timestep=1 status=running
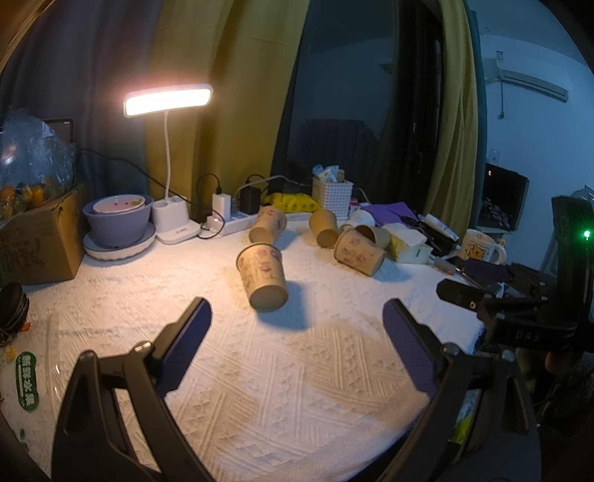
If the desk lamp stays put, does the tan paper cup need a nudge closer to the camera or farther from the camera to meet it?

Farther

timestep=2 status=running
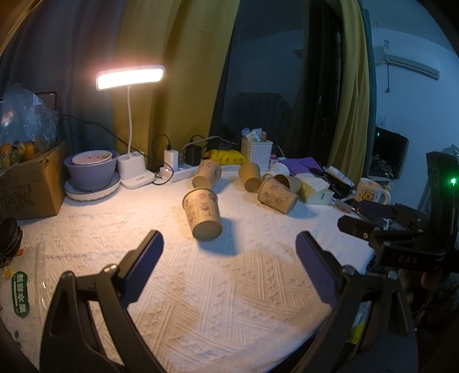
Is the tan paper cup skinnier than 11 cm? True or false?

True

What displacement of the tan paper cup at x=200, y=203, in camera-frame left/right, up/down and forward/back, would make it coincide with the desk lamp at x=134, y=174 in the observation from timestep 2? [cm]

Left: 22.4 cm, up: 6.5 cm, forward: 16.2 cm

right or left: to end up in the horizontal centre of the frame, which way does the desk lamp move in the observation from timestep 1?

Right

